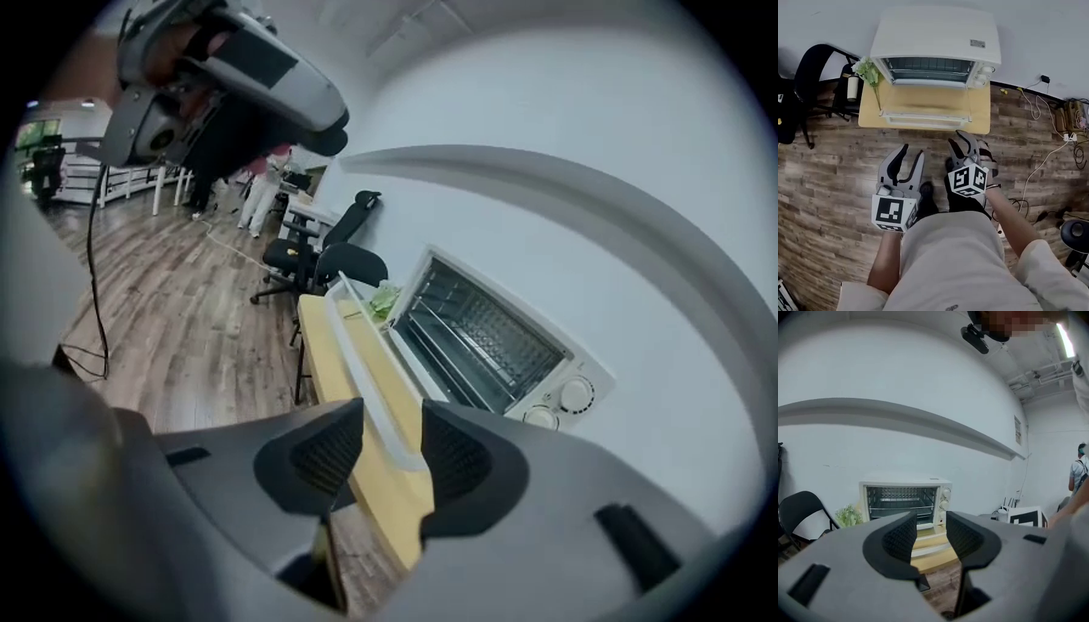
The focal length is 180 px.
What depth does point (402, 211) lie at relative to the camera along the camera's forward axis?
1190 millimetres

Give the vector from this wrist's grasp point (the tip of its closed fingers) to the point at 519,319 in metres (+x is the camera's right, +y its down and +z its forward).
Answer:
(0.218, -0.038, 0.168)

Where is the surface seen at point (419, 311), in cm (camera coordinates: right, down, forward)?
(7.1, -0.2, 49.6)

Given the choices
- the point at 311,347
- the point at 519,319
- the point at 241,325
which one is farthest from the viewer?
the point at 241,325

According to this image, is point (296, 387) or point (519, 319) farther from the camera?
point (296, 387)

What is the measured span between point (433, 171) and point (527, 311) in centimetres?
117.5

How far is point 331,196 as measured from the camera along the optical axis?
259.5 cm

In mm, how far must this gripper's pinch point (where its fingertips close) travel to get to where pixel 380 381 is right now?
274

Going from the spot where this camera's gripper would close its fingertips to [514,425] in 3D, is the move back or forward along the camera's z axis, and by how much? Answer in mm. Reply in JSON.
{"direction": "back", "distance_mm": 42}

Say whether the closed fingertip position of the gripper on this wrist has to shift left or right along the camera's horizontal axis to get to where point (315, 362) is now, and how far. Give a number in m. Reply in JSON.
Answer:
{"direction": "left", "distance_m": 0.141}

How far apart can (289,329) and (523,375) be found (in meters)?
1.45

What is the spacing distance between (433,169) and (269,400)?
66.70 inches

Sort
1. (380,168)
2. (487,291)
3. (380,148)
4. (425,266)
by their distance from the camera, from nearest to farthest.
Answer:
(487,291), (425,266), (380,148), (380,168)

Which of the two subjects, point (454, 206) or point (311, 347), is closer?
point (311, 347)

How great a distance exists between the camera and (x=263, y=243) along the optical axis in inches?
86.10

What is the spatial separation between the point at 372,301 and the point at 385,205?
1.15m

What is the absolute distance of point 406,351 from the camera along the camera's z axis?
1.445ft

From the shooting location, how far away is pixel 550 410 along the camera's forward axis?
0.19 metres

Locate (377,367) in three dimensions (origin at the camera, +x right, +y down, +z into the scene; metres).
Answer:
(-0.036, 0.124, 0.391)

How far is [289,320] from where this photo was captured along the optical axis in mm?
1363

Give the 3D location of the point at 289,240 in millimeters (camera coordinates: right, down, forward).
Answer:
(-969, -646, 1500)

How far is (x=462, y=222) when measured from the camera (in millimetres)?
832

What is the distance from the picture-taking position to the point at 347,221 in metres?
1.45

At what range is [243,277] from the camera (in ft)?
4.82

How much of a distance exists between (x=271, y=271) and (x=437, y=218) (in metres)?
1.78

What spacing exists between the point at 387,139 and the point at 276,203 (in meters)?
3.52
